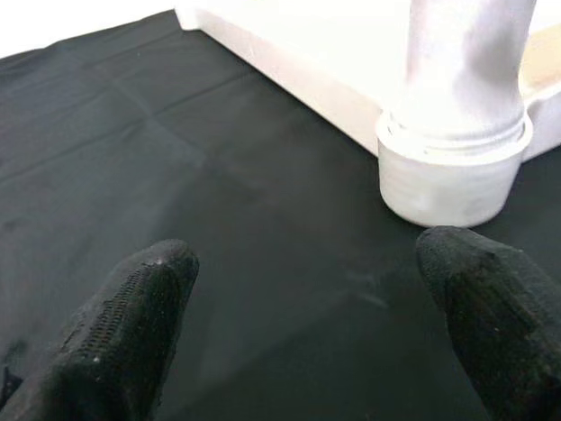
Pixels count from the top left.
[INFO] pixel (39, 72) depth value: 17.6 inches
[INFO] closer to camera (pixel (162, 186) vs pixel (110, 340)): pixel (110, 340)
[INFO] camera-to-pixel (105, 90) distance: 14.2 inches
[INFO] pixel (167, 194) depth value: 8.4 inches
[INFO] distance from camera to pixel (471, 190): 5.4 inches
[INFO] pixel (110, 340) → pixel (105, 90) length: 14.3 inches
